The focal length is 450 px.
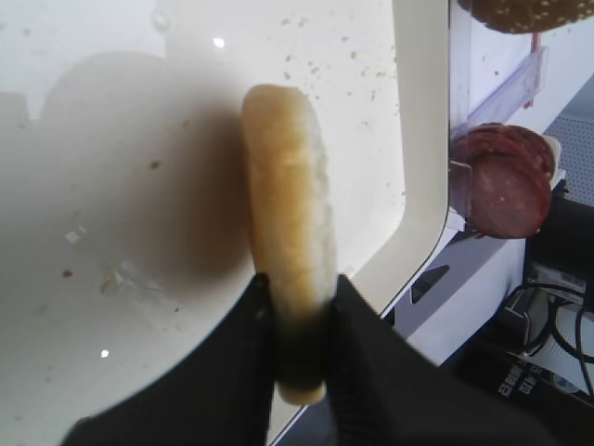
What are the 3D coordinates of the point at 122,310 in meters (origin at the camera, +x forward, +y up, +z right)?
(0.157, -0.037, -0.060)

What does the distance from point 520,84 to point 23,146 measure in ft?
1.121

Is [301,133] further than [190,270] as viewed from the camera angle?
No

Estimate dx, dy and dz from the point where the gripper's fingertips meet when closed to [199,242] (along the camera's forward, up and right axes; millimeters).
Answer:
(51, 13, -38)

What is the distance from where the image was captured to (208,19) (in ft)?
0.477

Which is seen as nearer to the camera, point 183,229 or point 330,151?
point 183,229

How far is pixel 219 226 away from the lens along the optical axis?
17.7 centimetres

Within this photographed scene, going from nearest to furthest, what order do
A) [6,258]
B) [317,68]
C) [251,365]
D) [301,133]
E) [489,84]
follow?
[251,365]
[301,133]
[6,258]
[317,68]
[489,84]

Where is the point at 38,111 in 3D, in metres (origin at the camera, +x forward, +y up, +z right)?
(0.118, 0.023, -0.067)

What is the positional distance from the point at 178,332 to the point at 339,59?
13.1 cm

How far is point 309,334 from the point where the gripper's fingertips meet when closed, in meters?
0.019

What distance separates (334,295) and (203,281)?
91 mm

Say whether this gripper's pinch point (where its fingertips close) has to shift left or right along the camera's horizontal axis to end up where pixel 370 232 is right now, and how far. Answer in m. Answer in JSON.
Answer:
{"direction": "right", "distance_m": 0.042}

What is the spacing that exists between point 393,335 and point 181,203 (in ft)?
0.323

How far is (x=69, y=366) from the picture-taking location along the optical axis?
0.149 meters

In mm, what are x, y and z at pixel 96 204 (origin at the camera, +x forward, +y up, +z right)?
(138, -1, -61)

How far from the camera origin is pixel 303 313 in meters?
0.101

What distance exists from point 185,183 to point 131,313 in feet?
0.161

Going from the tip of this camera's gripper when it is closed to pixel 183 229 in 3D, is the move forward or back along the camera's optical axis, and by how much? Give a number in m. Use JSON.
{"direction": "forward", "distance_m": 0.043}

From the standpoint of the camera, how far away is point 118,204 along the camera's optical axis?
0.143 meters

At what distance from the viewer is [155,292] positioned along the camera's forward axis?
0.540ft

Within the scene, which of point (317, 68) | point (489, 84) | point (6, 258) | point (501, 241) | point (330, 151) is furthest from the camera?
point (501, 241)

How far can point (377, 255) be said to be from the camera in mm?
278

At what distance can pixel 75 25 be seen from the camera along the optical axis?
11.8 centimetres

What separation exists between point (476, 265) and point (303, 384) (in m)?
0.368

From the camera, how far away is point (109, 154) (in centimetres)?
13.5

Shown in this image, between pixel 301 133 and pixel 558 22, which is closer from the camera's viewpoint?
pixel 301 133
